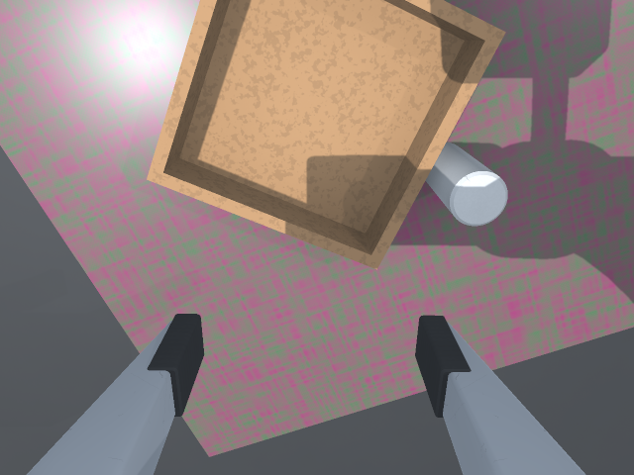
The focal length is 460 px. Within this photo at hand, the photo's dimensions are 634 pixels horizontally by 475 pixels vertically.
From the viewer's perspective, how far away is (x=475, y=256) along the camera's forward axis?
25.4cm

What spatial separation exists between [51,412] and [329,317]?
0.627 ft

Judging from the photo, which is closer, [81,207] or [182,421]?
[81,207]

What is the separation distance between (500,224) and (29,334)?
27.6 cm

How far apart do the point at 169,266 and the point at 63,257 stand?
0.06m

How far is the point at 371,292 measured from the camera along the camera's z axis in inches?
10.31

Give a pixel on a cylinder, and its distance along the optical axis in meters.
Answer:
(467, 187), 0.179 meters

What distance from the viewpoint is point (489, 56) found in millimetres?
185

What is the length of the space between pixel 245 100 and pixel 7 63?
110mm

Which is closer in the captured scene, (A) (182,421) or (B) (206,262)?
(B) (206,262)

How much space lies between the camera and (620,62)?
0.21m

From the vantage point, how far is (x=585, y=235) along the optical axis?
9.80 inches

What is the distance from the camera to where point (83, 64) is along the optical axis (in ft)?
0.70

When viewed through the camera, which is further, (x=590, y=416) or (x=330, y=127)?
(x=590, y=416)

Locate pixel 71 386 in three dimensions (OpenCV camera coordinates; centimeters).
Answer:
(-15.3, 9.3, 28.7)

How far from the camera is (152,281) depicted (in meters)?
0.26

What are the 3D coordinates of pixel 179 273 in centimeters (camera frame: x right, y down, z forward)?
(-7.6, 2.0, 25.6)

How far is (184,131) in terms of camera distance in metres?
0.21

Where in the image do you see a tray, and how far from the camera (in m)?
[320, 112], 0.219 m
